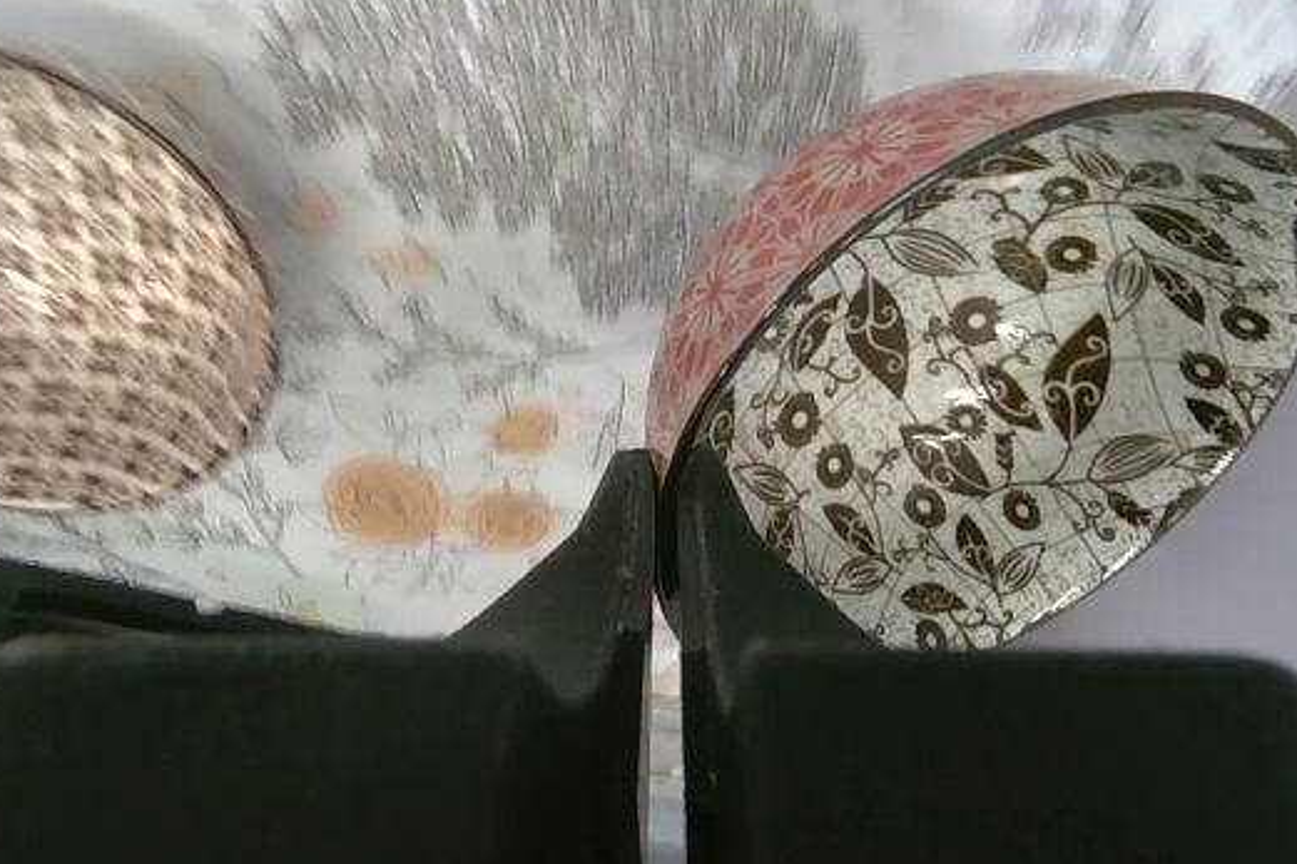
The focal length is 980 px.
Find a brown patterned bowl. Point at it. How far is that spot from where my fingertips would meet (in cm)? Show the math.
Where the fingertips would meet: pixel (671, 468), depth ≈ 14.9 cm
Brown patterned bowl: pixel (78, 357), depth ≈ 25.6 cm
Forward = object depth − fingertip depth = 25.6 − 14.9 = 10.7 cm
Right of the fingertips ≈ -15.8 cm
Down from the fingertips ≈ -1.5 cm
Total distance = √(forward² + right² + down²) = √(10.7² + (-15.8)² + (-1.5)²) = 19.1 cm
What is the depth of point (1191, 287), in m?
0.172
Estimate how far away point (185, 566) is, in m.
0.330
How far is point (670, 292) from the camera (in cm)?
28.6
